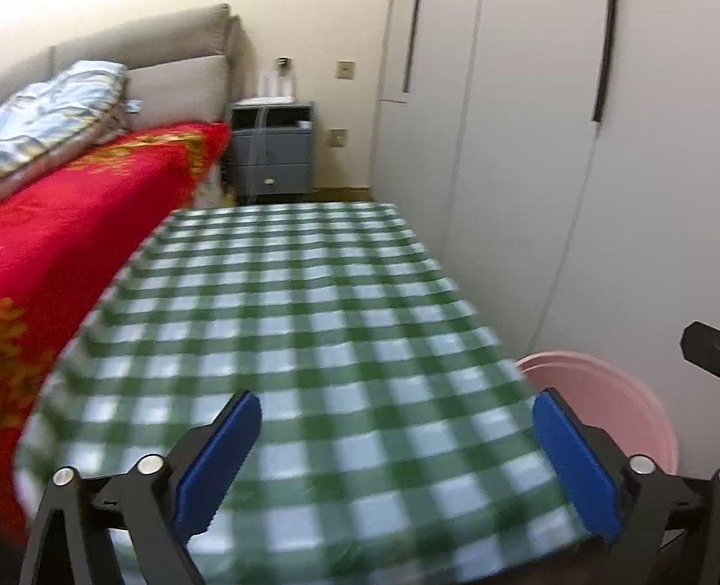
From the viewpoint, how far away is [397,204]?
1.337 m

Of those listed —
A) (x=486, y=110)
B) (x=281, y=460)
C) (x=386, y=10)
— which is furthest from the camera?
(x=386, y=10)

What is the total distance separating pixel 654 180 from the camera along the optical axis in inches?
12.28

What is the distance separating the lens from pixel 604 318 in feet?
1.383

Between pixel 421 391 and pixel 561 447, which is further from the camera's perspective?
pixel 421 391

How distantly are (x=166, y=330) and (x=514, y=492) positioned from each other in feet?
1.247

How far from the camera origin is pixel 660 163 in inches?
11.65

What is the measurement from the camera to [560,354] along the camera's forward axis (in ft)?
1.334

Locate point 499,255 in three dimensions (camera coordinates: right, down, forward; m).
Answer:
(0.288, -0.078, 0.696)

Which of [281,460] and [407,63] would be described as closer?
[281,460]

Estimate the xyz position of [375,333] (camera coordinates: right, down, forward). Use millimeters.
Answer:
(17, 44, 381)

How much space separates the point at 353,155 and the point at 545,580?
1751mm

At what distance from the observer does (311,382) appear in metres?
0.316

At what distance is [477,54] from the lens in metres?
0.663

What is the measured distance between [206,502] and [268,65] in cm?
172.1

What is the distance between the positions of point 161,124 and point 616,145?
1.382 meters

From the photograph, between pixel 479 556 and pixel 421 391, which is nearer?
pixel 479 556

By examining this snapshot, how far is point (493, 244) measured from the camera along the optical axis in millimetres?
715

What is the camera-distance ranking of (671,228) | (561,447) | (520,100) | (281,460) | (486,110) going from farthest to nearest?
1. (486,110)
2. (520,100)
3. (671,228)
4. (281,460)
5. (561,447)

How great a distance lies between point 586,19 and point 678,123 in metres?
0.246

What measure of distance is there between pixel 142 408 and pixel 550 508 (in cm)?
35.0

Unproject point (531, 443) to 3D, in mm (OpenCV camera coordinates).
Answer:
(141, 129, 254)

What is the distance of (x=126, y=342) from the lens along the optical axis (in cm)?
33.5
